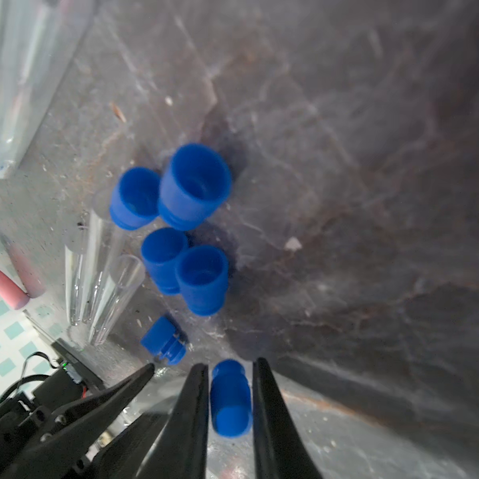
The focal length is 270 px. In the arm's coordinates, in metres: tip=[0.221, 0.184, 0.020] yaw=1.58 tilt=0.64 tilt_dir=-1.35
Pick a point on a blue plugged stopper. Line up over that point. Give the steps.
Blue plugged stopper: pixel (165, 243)
Where the gripper would land: (234, 378)
Offset right in the image ≈ -0.029 m
Offset up in the image ≈ 0.043 m
Image right, in the arm's axes = (cos(yaw), sin(yaw)) = (cos(1.58), sin(1.58)) = (-0.009, 1.000)
Image up, in the arm's axes = (-sin(yaw), cos(yaw)) = (-1.000, -0.009)
Move = offset right * image right + offset up * image up = -0.029 * (-0.009, 1.000) + 0.043 * (-1.000, -0.009) = (-0.043, -0.029) m
Target = tip + move = (0.221, 0.184) + (-0.043, -0.029) = (0.178, 0.155) m
Length of the move = sqrt((-0.043)^2 + (-0.029)^2) = 0.052 m
Lined up before moving (within 0.02 m)? 0.052 >= 0.02, so no
